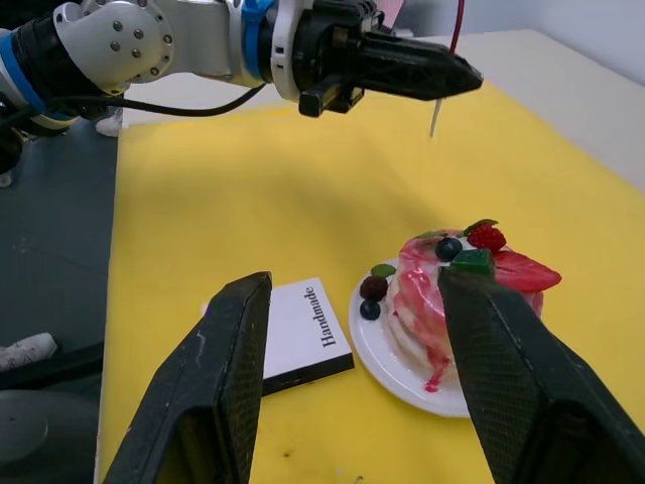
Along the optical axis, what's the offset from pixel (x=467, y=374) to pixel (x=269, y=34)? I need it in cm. 15.6 centimetres
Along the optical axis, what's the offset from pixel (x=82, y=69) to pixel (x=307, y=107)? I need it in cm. -3.6 centimetres
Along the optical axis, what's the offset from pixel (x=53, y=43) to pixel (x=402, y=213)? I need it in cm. 11.9 centimetres
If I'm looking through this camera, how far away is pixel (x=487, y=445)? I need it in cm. 7.5 centimetres
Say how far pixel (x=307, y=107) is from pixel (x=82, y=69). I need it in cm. 15.5 centimetres
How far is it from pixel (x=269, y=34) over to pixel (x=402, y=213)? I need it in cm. 18.7 centimetres
